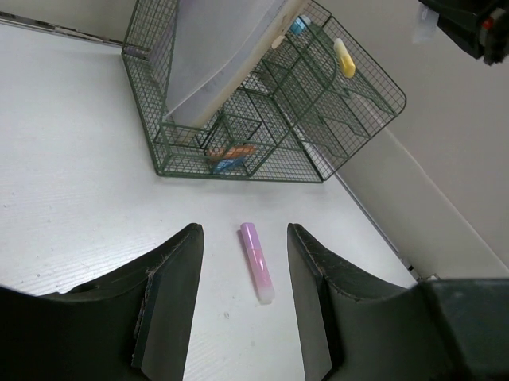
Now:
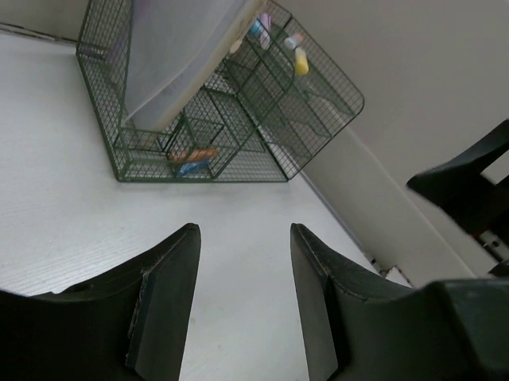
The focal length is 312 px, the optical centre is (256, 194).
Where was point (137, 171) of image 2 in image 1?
[176, 166]
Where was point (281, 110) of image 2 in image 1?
[319, 109]
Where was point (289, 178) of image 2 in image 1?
[324, 179]
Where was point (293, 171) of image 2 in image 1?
[328, 172]
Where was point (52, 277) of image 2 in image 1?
[95, 263]
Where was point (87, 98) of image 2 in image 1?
[130, 96]
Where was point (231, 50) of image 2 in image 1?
[273, 45]
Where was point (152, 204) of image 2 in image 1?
[189, 198]
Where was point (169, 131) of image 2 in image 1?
[207, 128]
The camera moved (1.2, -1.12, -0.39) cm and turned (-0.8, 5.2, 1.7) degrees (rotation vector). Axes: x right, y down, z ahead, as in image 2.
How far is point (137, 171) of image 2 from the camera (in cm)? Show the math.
Match in image 1: (176, 166)
Lens distortion: small
Without the rotation = (176, 166) rotated by (0.8, -5.2, -1.7) degrees = (144, 164)
Parallax in x = 144 − 137 = 7 px, too small to triangulate
Depth by eye ≈ 47.4 cm
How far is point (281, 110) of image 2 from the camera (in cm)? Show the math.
Match in image 1: (319, 109)
Lens distortion: small
Without the rotation = (319, 109) rotated by (0.8, -5.2, -1.7) degrees = (288, 104)
Parallax in x = 288 − 281 = 7 px, too small to triangulate
Depth by eye ≈ 81.4 cm
